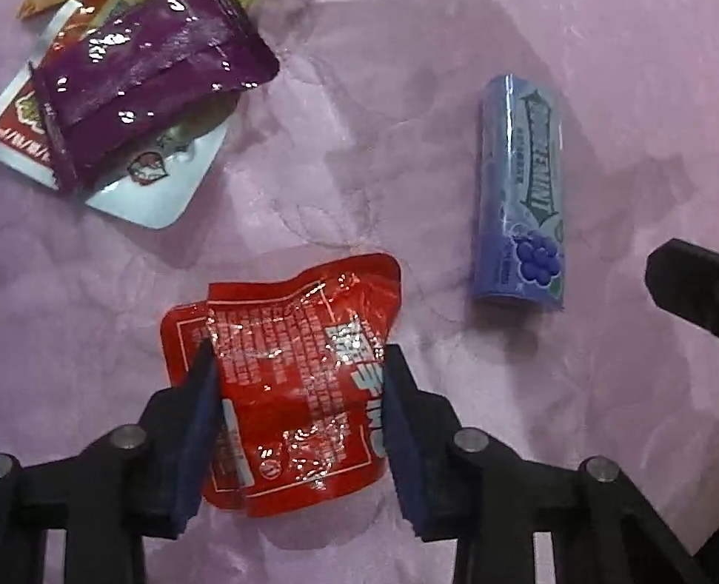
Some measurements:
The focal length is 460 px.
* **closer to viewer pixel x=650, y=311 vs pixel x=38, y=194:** pixel x=38, y=194
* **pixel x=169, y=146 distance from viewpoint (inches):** 4.3
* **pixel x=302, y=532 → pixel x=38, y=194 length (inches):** 4.8
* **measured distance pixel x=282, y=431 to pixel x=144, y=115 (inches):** 3.5
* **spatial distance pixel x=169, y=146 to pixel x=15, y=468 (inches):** 3.5
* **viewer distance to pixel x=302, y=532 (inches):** 4.5
